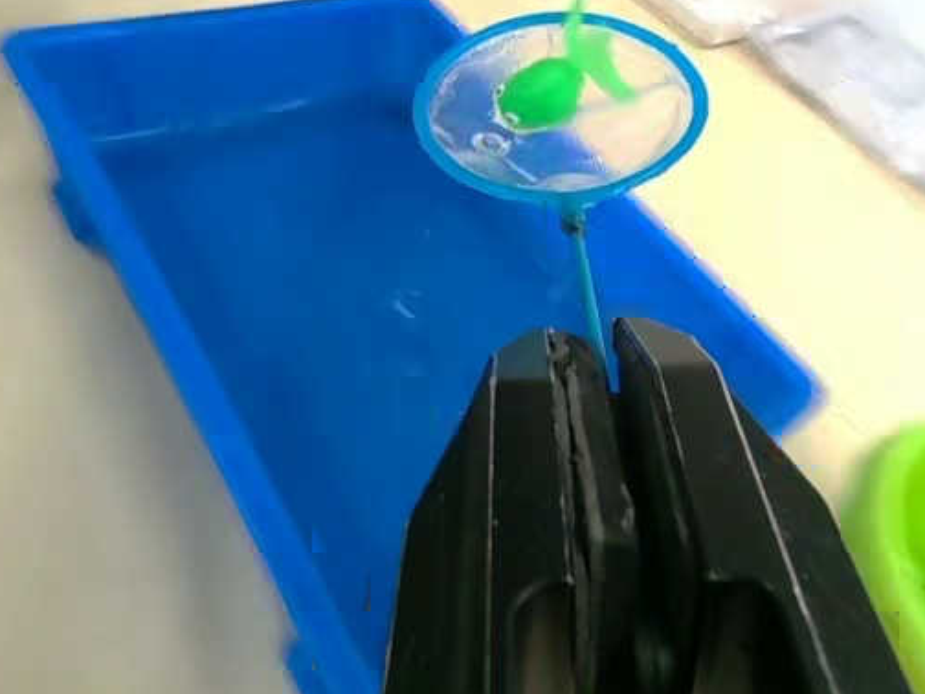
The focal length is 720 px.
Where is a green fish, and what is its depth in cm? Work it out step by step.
Position in the image: (540, 94)
Opposite edges: (497, 89), (609, 43)
Apparent size = √((609 - 497)² + (89 - 43)²) = 121 px
Physical size ≈ 3.2 cm
Distance = focal length × physical size / apparent size = 720 × 3.2 / 121 = 19.0 cm
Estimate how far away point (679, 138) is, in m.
0.178
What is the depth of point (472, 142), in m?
0.176
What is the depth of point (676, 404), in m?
0.069
